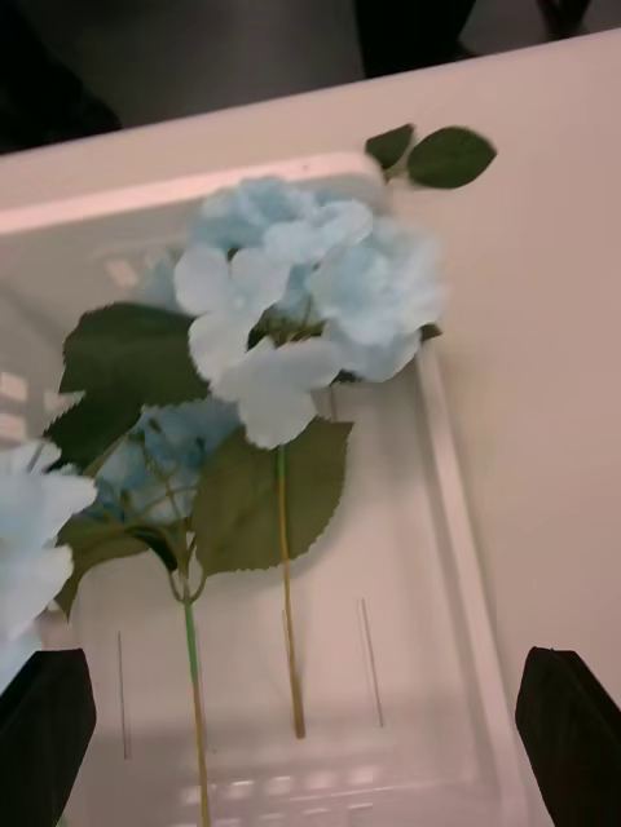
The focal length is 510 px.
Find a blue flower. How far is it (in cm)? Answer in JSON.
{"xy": [274, 397], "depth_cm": 23.6}
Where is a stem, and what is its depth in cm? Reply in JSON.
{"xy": [296, 695], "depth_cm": 30.7}
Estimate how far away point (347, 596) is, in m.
0.32
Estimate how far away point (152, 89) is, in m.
1.34
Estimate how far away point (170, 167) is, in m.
0.41
